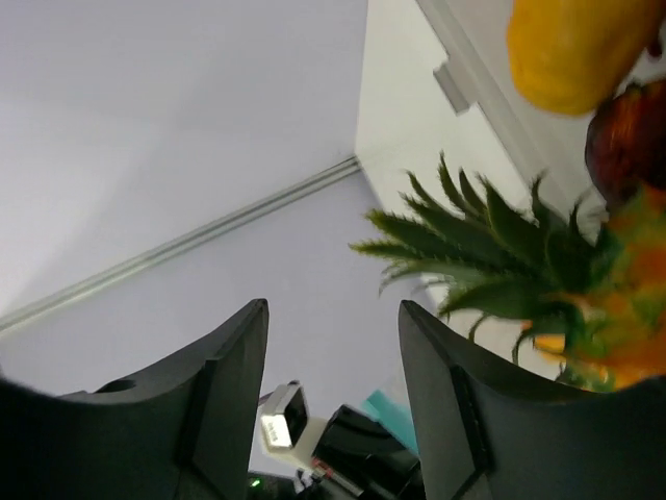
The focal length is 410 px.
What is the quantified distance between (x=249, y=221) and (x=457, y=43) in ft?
2.551

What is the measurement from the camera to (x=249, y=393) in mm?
116

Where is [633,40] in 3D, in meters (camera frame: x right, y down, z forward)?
(0.120, -0.087, 0.163)

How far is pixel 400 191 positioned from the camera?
762 millimetres

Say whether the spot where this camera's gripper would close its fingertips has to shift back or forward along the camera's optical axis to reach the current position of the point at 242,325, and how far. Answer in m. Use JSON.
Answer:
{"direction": "back", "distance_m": 0.036}

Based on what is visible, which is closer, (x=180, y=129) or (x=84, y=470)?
(x=84, y=470)

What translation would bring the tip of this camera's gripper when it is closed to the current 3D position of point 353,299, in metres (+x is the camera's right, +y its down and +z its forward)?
(0.039, 0.084, 0.792)

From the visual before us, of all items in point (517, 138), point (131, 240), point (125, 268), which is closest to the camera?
point (517, 138)

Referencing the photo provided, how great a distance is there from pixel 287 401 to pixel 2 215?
525 millimetres

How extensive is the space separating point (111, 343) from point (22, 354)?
0.191 meters

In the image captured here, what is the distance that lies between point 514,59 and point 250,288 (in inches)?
32.27

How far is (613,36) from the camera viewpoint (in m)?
0.161

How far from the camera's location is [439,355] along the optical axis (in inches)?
3.62

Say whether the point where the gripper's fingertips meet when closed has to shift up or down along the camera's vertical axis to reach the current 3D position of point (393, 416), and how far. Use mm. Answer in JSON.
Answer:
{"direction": "down", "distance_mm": 84}

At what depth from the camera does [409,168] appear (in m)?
0.662

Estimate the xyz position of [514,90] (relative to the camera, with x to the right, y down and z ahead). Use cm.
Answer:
(10.1, -9.3, 23.0)

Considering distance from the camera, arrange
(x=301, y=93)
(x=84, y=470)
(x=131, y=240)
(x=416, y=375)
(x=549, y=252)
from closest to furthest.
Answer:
(x=84, y=470) < (x=416, y=375) < (x=549, y=252) < (x=301, y=93) < (x=131, y=240)

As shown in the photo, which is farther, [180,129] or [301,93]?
[301,93]

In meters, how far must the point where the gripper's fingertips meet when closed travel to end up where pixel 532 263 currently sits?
0.081

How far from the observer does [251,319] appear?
0.120m

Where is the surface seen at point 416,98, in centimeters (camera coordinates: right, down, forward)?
(10.3, -20.2, 52.5)

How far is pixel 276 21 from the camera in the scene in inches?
19.67

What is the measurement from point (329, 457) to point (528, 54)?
32.6 centimetres

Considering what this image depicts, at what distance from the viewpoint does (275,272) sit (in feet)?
3.119

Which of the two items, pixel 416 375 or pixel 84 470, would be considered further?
pixel 416 375

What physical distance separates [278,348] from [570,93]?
820 millimetres

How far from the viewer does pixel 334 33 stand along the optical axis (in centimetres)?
56.6
